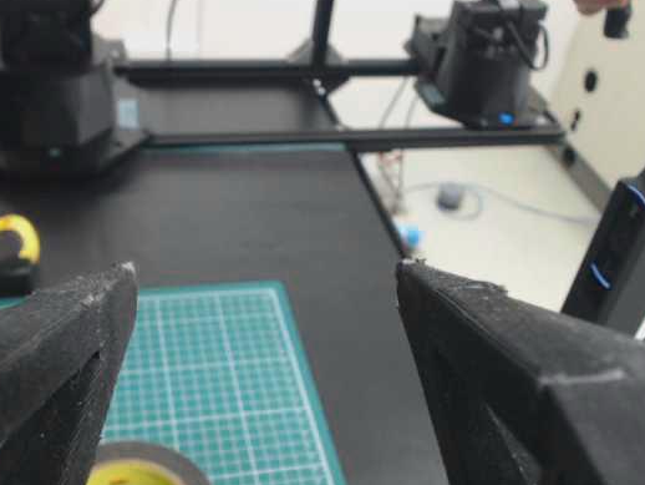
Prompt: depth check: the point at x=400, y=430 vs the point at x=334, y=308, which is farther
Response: the point at x=334, y=308

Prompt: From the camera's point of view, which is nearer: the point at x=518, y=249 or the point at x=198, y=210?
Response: the point at x=198, y=210

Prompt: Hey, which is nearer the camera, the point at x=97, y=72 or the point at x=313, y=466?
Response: the point at x=313, y=466

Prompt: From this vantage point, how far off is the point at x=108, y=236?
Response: 69.6 cm

